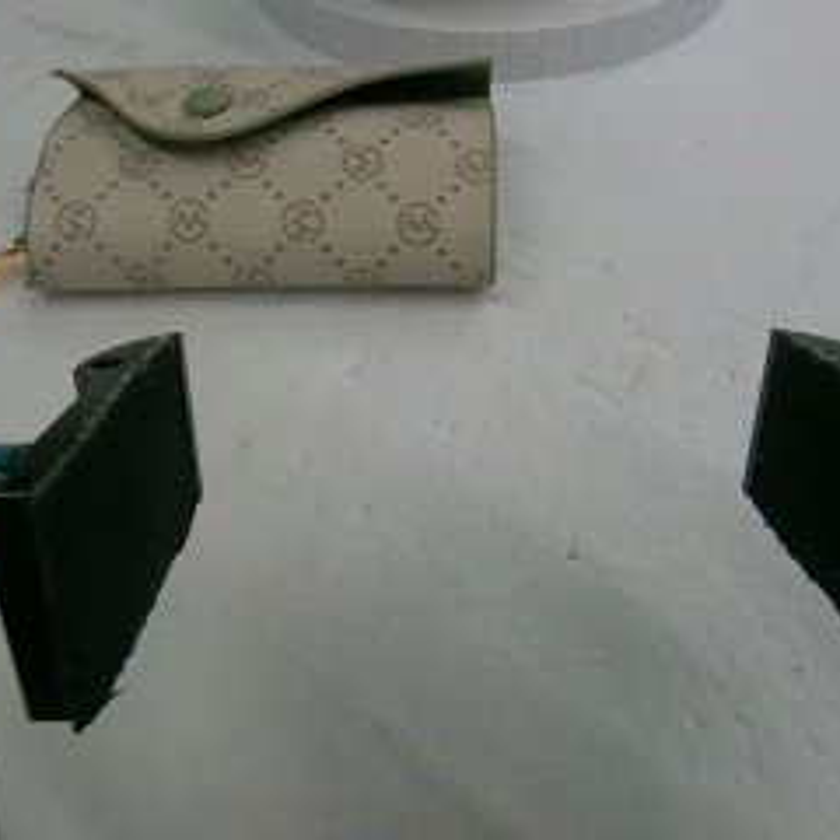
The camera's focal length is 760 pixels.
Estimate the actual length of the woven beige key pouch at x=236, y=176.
approx. 9.8 cm
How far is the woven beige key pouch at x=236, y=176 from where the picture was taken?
approx. 15.9 cm
